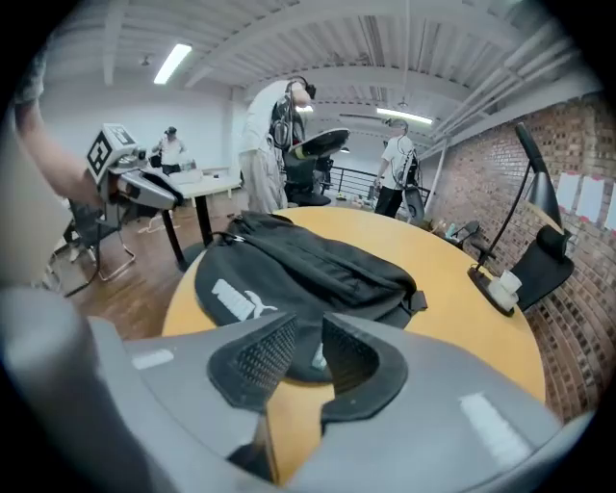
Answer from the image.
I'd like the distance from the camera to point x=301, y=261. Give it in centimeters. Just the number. 21.0
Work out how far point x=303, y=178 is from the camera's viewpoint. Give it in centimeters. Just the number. 193.3
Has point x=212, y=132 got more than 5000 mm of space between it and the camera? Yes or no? no
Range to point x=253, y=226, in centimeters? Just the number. 31.9
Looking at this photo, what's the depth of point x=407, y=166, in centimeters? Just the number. 148.2
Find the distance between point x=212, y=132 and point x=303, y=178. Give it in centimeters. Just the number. 314.6
